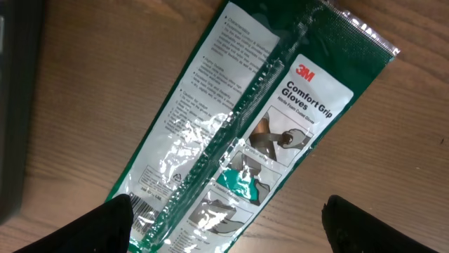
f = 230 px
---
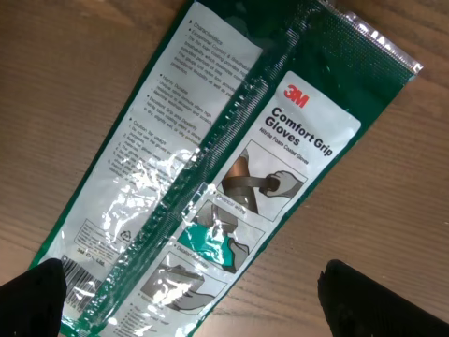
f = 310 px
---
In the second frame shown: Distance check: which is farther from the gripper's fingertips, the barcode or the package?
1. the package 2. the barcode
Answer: 2. the barcode
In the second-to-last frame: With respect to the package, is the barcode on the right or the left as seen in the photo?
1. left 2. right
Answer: 1. left
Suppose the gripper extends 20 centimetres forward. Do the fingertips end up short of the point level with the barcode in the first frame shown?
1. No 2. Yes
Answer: 1. No
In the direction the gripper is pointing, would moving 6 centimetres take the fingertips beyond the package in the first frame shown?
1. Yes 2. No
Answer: 2. No
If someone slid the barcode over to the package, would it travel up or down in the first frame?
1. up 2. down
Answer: 1. up
